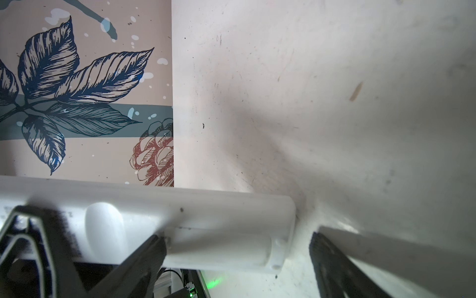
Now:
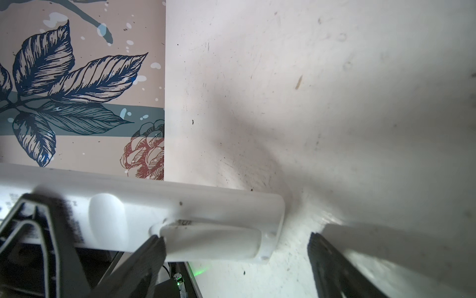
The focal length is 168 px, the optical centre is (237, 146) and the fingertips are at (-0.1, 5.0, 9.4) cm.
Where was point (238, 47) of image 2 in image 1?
[262, 39]
